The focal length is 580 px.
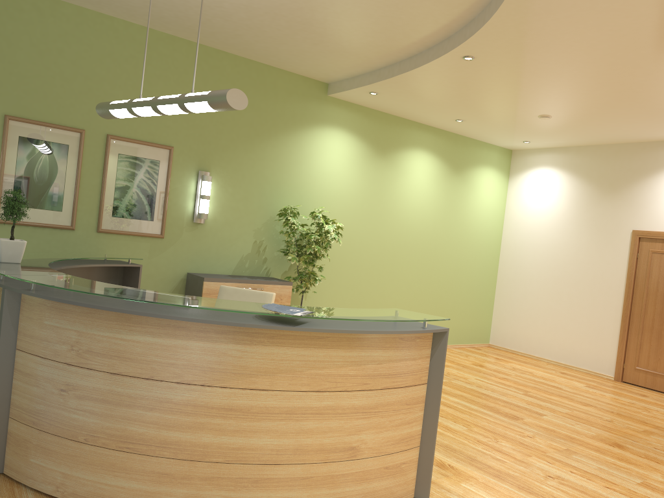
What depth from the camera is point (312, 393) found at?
10.00ft

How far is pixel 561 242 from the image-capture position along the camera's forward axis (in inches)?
349

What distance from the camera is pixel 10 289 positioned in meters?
3.18

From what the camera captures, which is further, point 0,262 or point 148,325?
point 0,262

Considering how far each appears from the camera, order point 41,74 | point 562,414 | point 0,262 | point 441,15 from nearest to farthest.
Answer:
point 0,262
point 441,15
point 41,74
point 562,414

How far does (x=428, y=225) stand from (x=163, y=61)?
444 centimetres

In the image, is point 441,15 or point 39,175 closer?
point 441,15

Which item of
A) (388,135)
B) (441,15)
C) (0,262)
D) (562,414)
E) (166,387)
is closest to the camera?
(166,387)

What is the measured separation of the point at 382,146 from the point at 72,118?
4016mm

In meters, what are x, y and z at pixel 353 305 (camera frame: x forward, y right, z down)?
(7.93, 0.29, 0.78)

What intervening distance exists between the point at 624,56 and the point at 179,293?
4.94m

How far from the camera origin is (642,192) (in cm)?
794

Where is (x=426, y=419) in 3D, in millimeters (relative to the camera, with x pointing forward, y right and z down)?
(3542, 585, 1048)

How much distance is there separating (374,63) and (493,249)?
4494 millimetres

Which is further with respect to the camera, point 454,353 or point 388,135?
point 454,353

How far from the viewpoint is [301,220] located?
730 cm

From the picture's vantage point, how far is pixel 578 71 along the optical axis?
212 inches

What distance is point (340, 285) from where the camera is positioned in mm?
7764

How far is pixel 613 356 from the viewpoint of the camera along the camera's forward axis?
26.5ft

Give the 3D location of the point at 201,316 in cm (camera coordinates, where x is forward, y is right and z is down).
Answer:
(292, -66, 34)

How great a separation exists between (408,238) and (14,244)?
18.5 feet

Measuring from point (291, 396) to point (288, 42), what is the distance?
4.14 meters

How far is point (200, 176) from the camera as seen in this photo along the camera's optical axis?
642cm
